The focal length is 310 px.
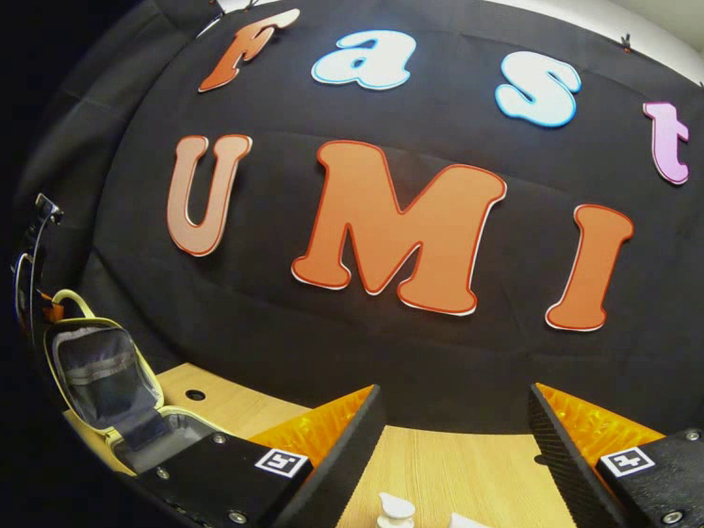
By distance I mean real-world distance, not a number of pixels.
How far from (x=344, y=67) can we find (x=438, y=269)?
54.8cm

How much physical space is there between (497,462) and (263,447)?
0.663m

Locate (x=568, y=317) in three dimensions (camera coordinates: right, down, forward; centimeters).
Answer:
(42.6, 13.0, 48.6)

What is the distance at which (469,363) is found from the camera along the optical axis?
54.0 centimetres

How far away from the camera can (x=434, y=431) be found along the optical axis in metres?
0.599

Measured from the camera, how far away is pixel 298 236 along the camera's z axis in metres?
0.582

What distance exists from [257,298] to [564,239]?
2.102ft

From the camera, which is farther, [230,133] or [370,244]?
[230,133]

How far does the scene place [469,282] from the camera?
516 millimetres

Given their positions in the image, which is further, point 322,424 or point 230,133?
point 230,133

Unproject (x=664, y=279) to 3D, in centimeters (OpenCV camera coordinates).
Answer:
(72.2, 5.3, 42.5)

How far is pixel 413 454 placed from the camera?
52.7cm

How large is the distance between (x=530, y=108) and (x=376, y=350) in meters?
0.649

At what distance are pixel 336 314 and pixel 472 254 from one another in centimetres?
28.8

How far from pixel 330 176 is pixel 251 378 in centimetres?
55.0

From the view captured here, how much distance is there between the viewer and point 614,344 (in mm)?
467

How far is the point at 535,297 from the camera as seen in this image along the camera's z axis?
1.633 feet

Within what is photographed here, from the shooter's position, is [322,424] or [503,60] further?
[503,60]

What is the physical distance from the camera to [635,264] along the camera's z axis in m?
0.445

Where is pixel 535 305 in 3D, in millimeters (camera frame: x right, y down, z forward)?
(347, 97, 499)

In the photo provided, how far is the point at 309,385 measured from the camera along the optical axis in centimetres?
63.1
